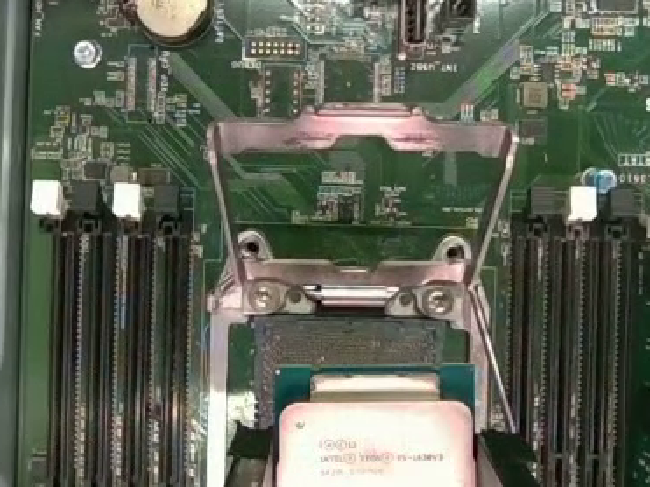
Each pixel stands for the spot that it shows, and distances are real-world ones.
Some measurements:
Measured point to point, point (137, 400) and point (444, 16) are 0.134 m apart.
The camera sees point (258, 223) at a depth of 0.192 m.
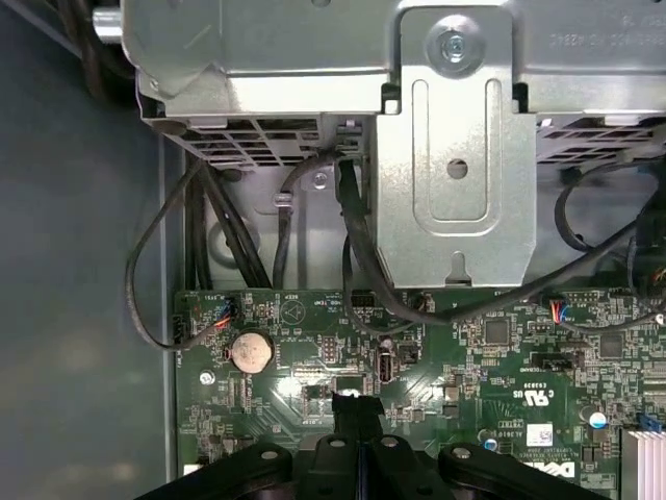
Measured point to point, point (373, 75) and point (458, 41) are 0.028 m apart.
The camera sees point (356, 329) at a depth of 0.211 m.
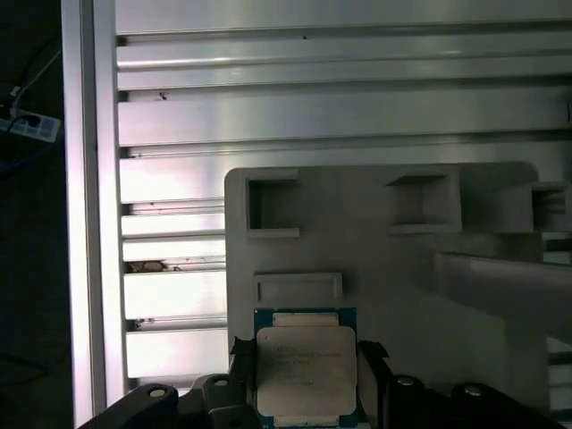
Measured point to point, point (571, 88) and point (16, 256) are 1.286 m apart.
The camera sees point (511, 162) at a depth of 0.244 m.
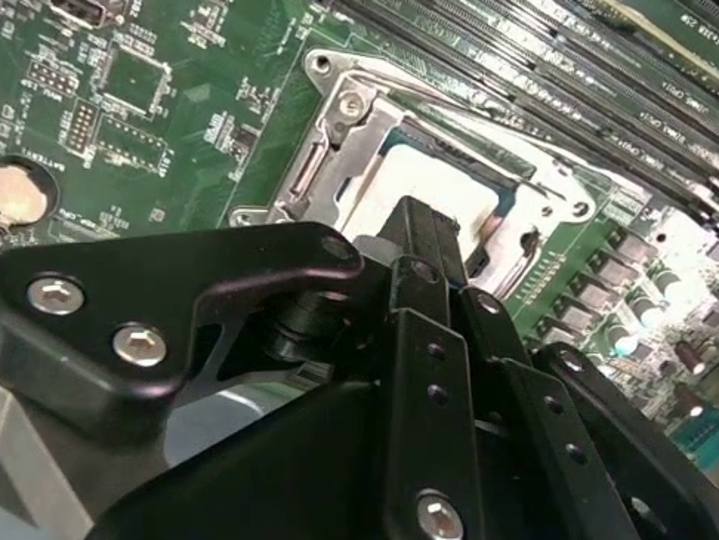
Measured point to point, point (120, 490) and point (24, 234) are 0.159 m apart.
The camera sees point (55, 172) at a depth of 0.186 m.
